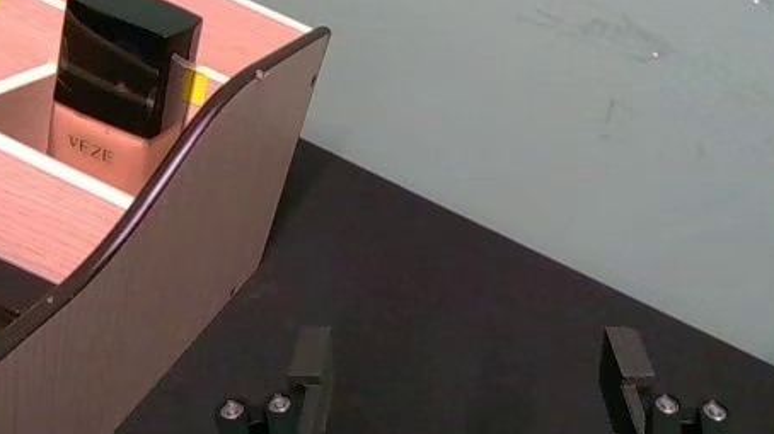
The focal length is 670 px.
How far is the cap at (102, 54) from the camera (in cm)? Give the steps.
Physical span ~ 4.0 cm
Edges: (60, 47), (182, 69)
Span in the image = sqrt((182 - 60)**2 + (69 - 47)**2) = 124 px
Depth = focal length * physical span / span in the image = 670 * 4.0 / 124 = 21.6 cm
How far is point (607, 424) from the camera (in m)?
0.344
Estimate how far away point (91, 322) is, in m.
0.191
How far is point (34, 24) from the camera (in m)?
0.258
